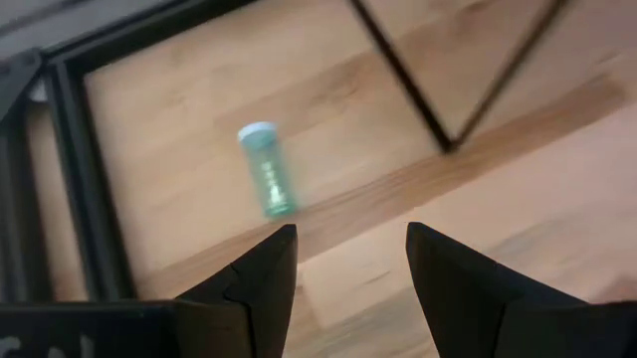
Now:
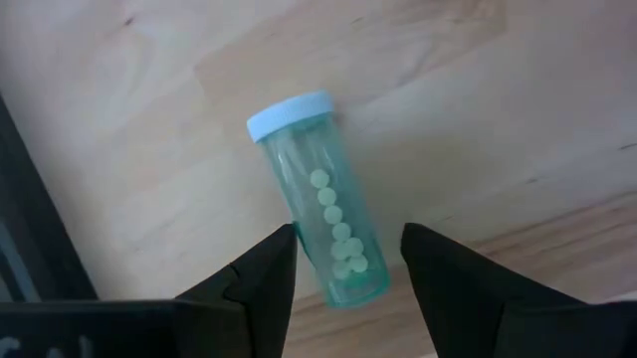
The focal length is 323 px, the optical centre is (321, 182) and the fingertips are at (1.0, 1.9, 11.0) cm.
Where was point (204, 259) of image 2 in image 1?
[200, 212]
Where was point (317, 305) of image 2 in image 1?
[254, 235]
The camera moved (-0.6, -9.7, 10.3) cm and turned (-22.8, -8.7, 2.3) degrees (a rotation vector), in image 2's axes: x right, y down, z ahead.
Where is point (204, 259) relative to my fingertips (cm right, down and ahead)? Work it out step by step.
Match in image 1: (200, 212)
Lens distortion: small
With the camera's turn undone = (200, 212) rotated by (22.8, 8.7, -2.3) degrees = (249, 86)
Parallax in y = 86 − 259 = -173 px
Pixels from centre = 86 − 182 = -96 px
Depth = (focal length × move down − pixels from centre × move ahead) ÷ parallax = (323 × (-9.7) − (-96) × 10.3) ÷ (-173) = (-3133.1 − (-988.8)) ÷ (-173) = -2144.3 ÷ (-173) = 12.4 cm
Right of the camera = (x − centre x) × depth ÷ focal length = (204 − 321) × 12.4 ÷ 323 = -4.5 cm
Down from the camera = (y − centre y) × depth ÷ focal length = (259 − 182) × 12.4 ÷ 323 = 3.0 cm
From the fingertips = (right, down, depth) − fingertips = (-4.5, 3.0, 12.4) − (1.0, 1.9, 11.0) = (-5.5, 1.1, 1.4) cm
Between the fingers? no
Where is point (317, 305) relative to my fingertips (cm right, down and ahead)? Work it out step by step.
Match in image 1: (254, 235)
Lens distortion: small
With the camera's turn undone = (254, 235) rotated by (22.8, 8.7, -2.3) degrees = (304, 106)
Parallax in y = 106 − 305 = -199 px
Pixels from centre = 106 − 182 = -76 px
Depth = (focal length × move down − pixels from centre × move ahead) ÷ parallax = (323 × (-9.7) − (-76) × 10.3) ÷ (-199) = (-3133.1 − (-782.8)) ÷ (-199) = -2350.3 ÷ (-199) = 11.8 cm
Right of the camera = (x − centre x) × depth ÷ focal length = (317 − 321) × 11.8 ÷ 323 = -0.1 cm
Down from the camera = (y − centre y) × depth ÷ focal length = (305 − 182) × 11.8 ÷ 323 = 4.5 cm
From the fingertips = (right, down, depth) − fingertips = (-0.1, 4.5, 11.8) − (1.0, 1.9, 11.0) = (-1.1, 2.6, 0.8) cm
Between the fingers? no
